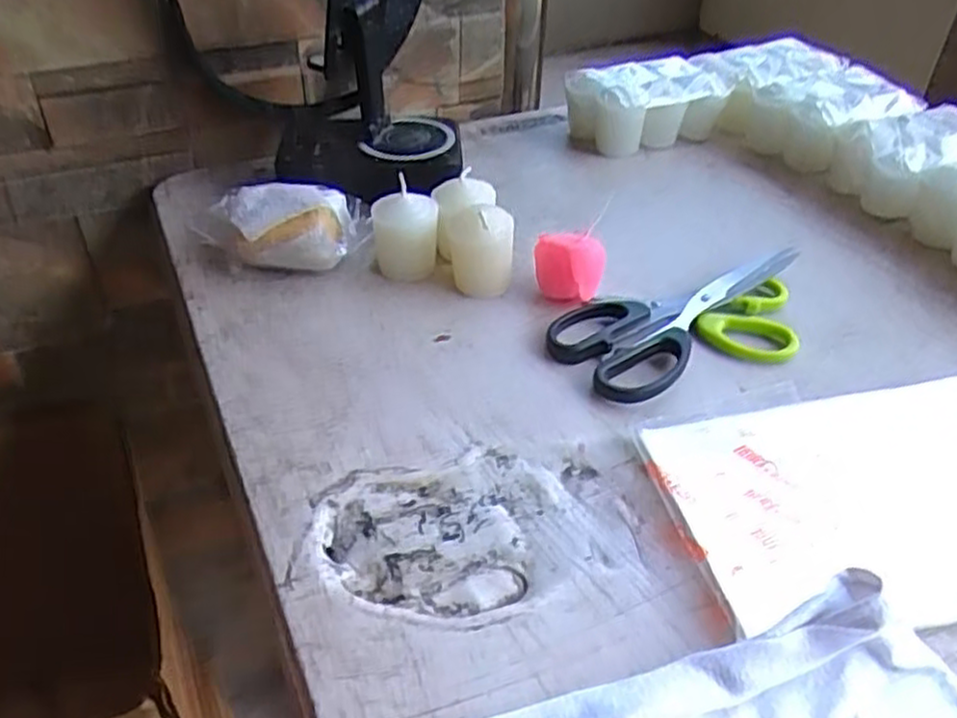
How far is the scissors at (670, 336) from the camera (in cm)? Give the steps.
Edges: (546, 328), (794, 260)
Actual size across the view ≈ 14.2 cm
Size in the image = √((794 − 546)² + (328 − 260)²) = 257 px
Focal length ≈ 770 px
Depth = focal length × actual size ÷ size in the image = 770 × 14.2 ÷ 257 = 42.5 cm
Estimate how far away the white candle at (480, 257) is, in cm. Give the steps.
Edges: (480, 204), (480, 298)
Actual size across the view ≈ 5.4 cm
Size in the image = 298 − 204 = 94 px
Depth = focal length × actual size ÷ size in the image = 770 × 5.4 ÷ 94 = 44.2 cm
